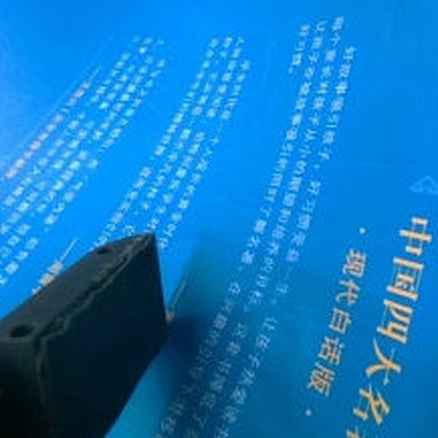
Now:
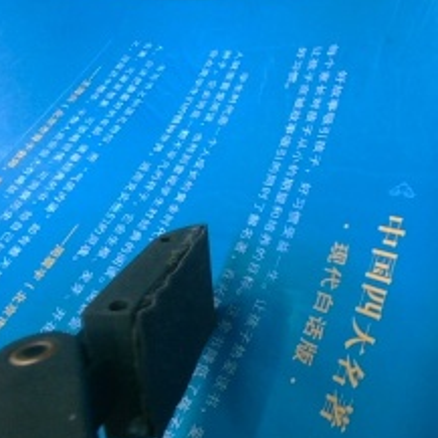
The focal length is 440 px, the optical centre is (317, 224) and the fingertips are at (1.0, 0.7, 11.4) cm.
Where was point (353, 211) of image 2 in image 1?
[369, 213]
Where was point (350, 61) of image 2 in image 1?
[358, 35]
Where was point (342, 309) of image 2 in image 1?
[361, 330]
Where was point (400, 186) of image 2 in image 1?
[423, 181]
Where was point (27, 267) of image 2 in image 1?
[24, 285]
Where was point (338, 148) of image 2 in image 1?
[349, 138]
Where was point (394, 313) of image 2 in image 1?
[422, 336]
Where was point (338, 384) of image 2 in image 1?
[359, 419]
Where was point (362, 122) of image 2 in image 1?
[375, 106]
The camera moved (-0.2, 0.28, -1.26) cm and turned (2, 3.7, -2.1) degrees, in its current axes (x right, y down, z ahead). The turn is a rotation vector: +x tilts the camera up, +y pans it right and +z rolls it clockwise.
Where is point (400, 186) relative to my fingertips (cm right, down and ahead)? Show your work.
Same point in image 1: (423, 181)
Lens distortion: small, but the point shifts too little to triangulate reliably
Estimated depth ≈ 9.8 cm
Right of the camera = (x - centre x) · depth / focal length = (400 - 317) · 9.8 / 440 = 1.8 cm
Down from the camera = (y - centre y) · depth / focal length = (186 - 224) · 9.8 / 440 = -0.8 cm
From the fingertips = (right, down, depth) - fingertips = (1.8, -0.8, 9.8) - (1.0, 0.7, 11.4) = (0.8, -1.5, -1.6) cm
If I closed now, would that point be between the fingertips? no
